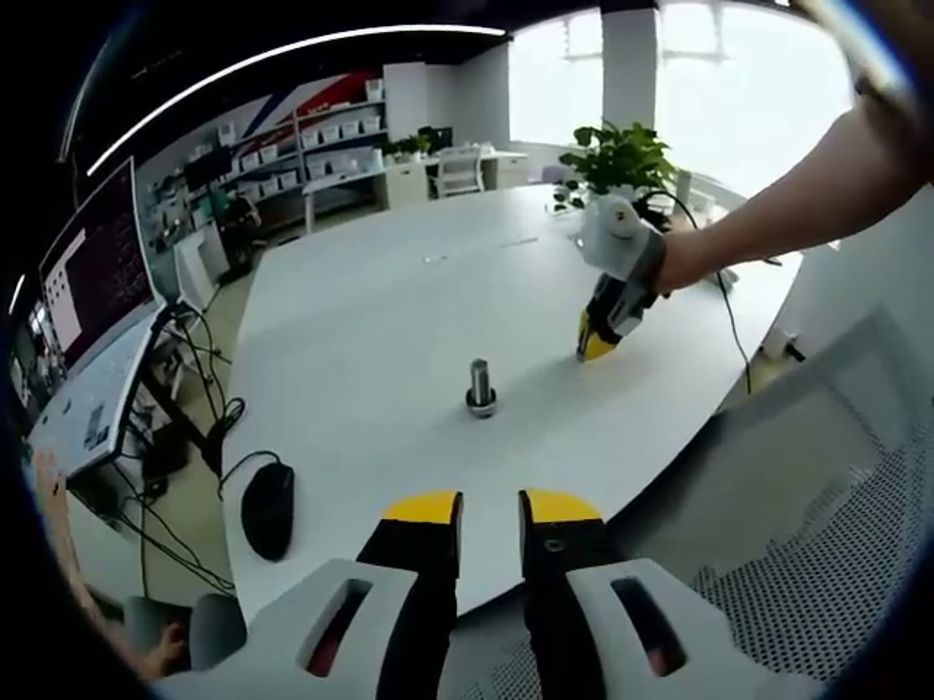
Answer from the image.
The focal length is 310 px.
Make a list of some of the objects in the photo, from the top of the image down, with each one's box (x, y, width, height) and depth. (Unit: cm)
- white storage bin: [341, 120, 19, 19], 384.1 cm
- green potted plant: [555, 121, 122, 108], 80.0 cm
- white storage bin: [321, 125, 19, 18], 373.2 cm
- white storage bin: [301, 130, 19, 20], 361.5 cm
- white office chair: [432, 147, 53, 51], 289.7 cm
- white desk: [302, 152, 226, 81], 318.7 cm
- white storage bin: [308, 160, 19, 19], 396.2 cm
- white storage bin: [279, 171, 19, 19], 375.1 cm
- white desk: [223, 185, 577, 436], 43.1 cm
- metal bolt: [466, 359, 30, 60], 33.7 cm
- black computer mouse: [241, 462, 54, 99], 23.6 cm

